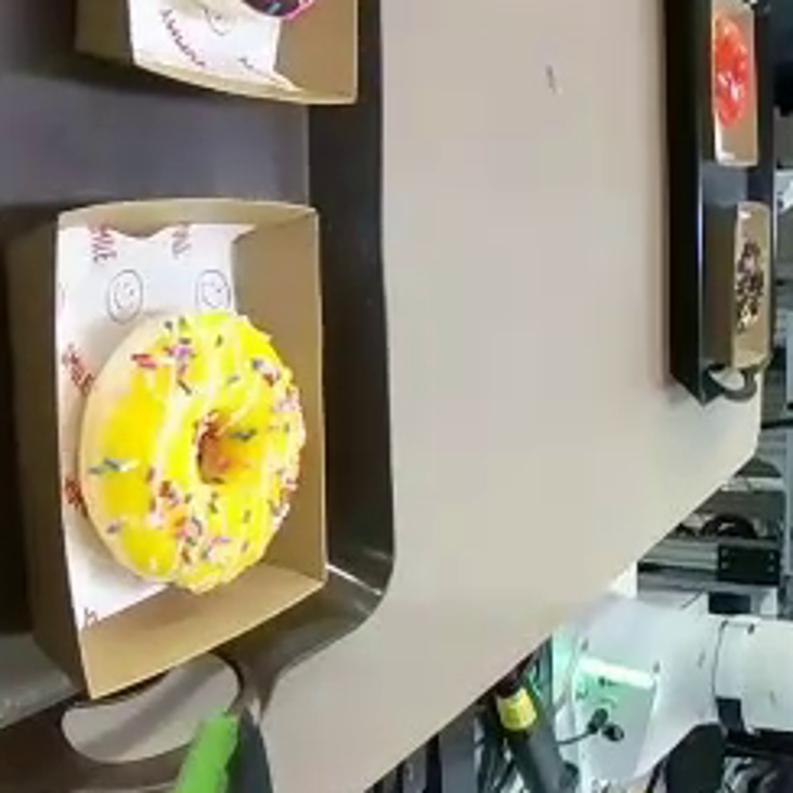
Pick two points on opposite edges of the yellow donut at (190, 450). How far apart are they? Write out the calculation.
Real span: about 9.1 cm
Edge pixels: (190, 313), (190, 589)
Apparent span = 589 - 313 = 276 px
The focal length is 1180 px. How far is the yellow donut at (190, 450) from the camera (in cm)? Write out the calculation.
Distance from the camera = focal length * real span / apparent span = 1180 * 9.1 / 276 = 38.9 cm
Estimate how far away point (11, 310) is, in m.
0.331
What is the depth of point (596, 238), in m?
0.785
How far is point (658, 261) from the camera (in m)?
0.901
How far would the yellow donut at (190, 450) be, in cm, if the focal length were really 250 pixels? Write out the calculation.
Distance from the camera = focal length * real span / apparent span = 250 * 9.1 / 276 = 8.2 cm
